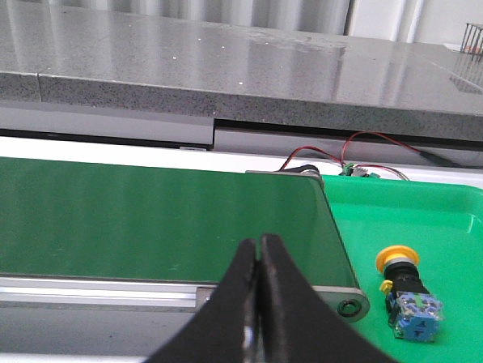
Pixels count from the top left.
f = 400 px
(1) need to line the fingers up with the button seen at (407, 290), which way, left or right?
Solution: right
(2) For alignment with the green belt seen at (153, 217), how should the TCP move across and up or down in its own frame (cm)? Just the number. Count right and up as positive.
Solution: -8.5, -8.2
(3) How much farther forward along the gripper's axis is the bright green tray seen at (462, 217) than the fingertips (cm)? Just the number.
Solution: 33.4
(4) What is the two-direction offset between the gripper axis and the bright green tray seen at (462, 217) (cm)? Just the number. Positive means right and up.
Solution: 24.3, -16.5
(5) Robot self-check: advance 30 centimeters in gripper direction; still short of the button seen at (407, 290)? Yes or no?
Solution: no
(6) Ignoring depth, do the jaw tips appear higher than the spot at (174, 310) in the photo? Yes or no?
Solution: yes
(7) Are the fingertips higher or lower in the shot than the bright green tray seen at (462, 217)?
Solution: lower
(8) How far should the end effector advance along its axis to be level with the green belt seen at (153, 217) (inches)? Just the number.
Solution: 7.1
